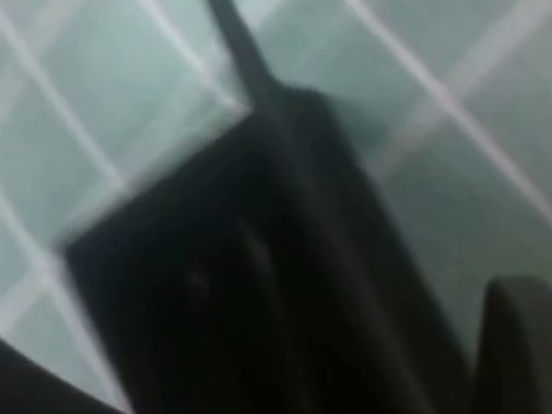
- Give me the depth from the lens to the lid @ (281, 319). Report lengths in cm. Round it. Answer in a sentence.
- The camera is 23 cm from the lid @ (281, 319).
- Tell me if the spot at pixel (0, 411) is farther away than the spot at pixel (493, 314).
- yes
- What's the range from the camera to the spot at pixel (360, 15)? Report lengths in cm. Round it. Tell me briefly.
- Somewhere near 26 cm.
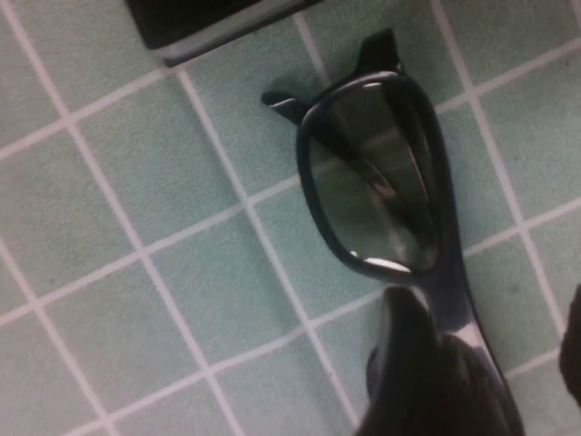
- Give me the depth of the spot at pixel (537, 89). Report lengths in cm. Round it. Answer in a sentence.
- The camera is 19 cm from the spot at pixel (537, 89).
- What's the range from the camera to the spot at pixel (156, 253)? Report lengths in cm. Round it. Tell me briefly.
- Somewhere near 20 cm.
